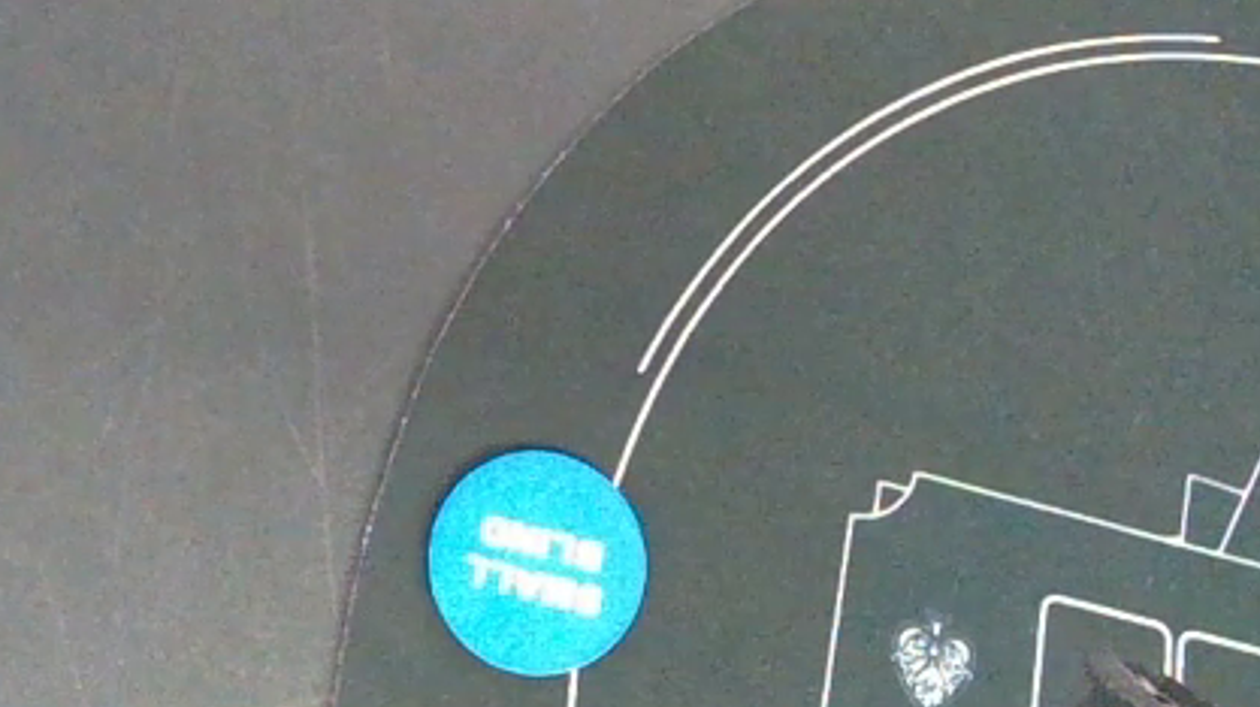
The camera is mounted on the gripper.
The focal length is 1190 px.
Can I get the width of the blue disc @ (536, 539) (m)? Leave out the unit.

0.047

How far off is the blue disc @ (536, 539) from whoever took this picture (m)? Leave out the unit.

0.262

